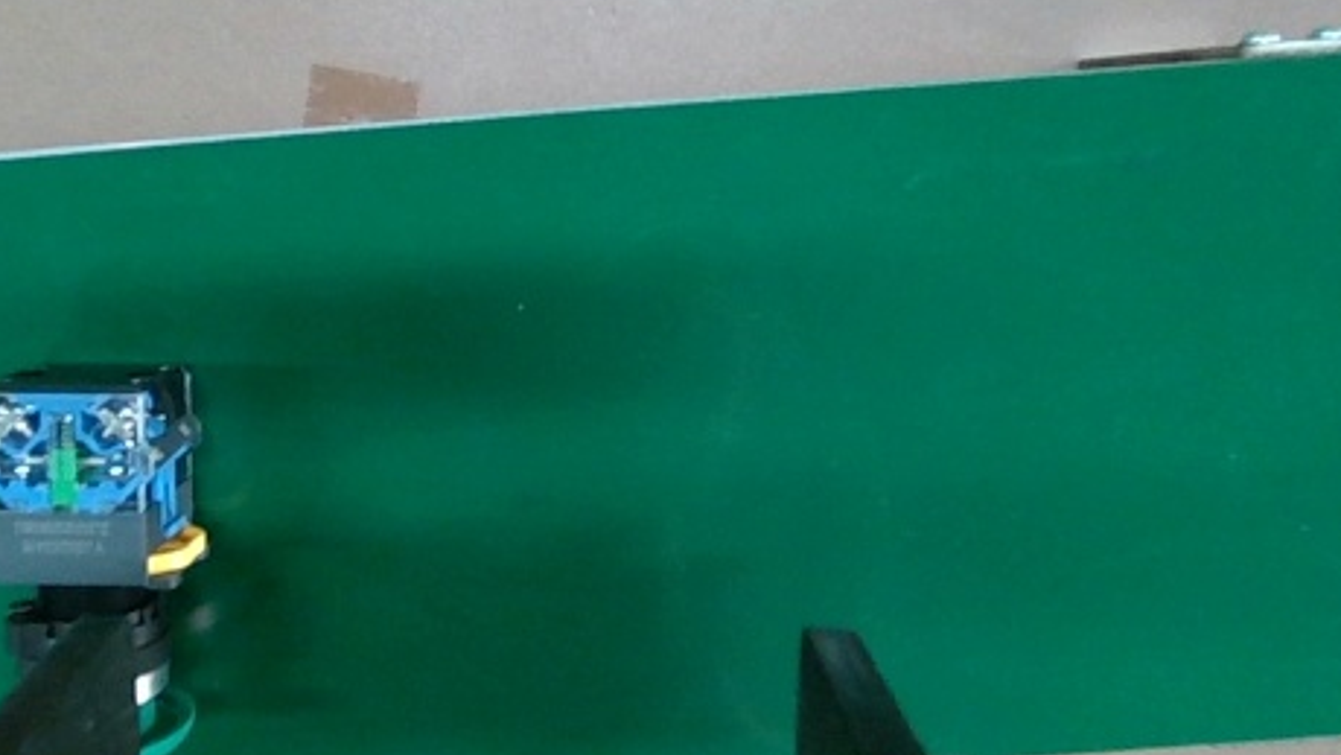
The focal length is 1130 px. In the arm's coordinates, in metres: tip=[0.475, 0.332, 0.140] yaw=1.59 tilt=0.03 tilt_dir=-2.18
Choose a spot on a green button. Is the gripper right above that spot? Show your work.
Green button: at (83, 505)
Going straight down, the gripper lands at: (506, 492)
Offset right in the picture ≈ -0.078 m
Offset up in the picture ≈ 0.006 m
Picture right, in the arm's axes = (cos(yaw), sin(yaw)) = (cos(1.59), sin(1.59)) = (-0.019, 1.000)
Picture up, in the arm's axes = (-sin(yaw), cos(yaw)) = (-1.000, -0.019)
Move = offset right × picture right + offset up × picture up = -0.078 × (-0.019, 1.000) + 0.006 × (-1.000, -0.019) = (-0.005, -0.078) m
New position = tip + move = (0.475, 0.332) + (-0.005, -0.078) = (0.470, 0.254) m
Length of the move = √((-0.005)² + (-0.078)²) = 0.078 m
Lined up (within 0.02 m)? 0.078 ≥ 0.02, so no
